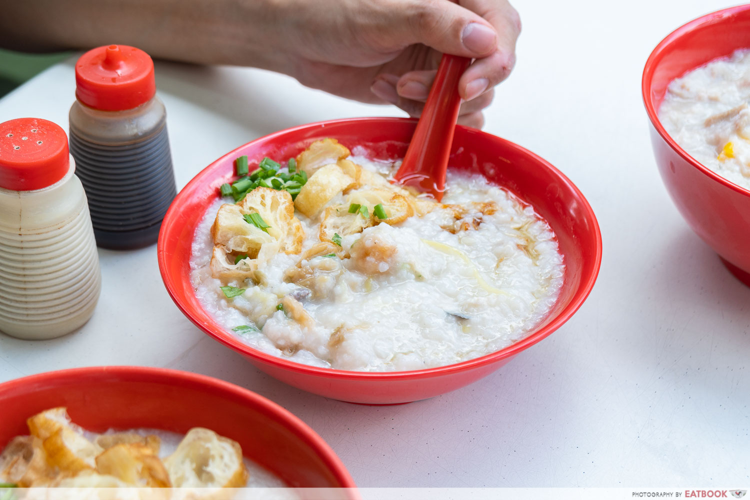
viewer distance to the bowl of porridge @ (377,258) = 43 cm.
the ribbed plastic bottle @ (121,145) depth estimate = 45 cm.
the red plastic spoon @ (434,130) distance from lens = 50 cm.
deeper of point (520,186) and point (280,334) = Point (520,186).
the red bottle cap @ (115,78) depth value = 44 cm.
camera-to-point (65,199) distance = 41 cm.
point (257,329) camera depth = 42 cm.
